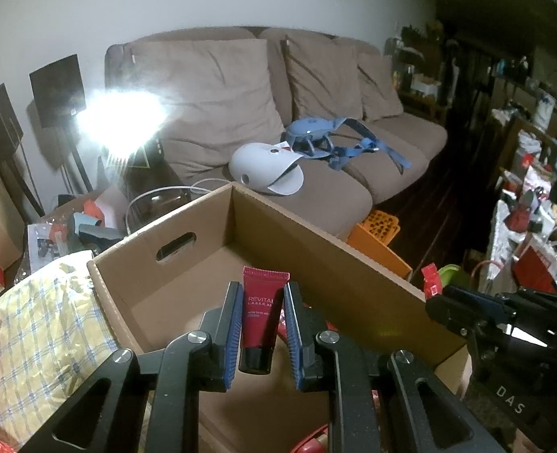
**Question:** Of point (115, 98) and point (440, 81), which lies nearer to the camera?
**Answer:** Point (115, 98) and point (440, 81) differ in depth, and the closer of them is point (115, 98).

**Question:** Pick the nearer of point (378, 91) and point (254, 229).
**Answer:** Between point (378, 91) and point (254, 229), the one more in the foreground is point (254, 229).

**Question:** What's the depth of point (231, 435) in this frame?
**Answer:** The distance from the camera to point (231, 435) comes out to 195 mm.

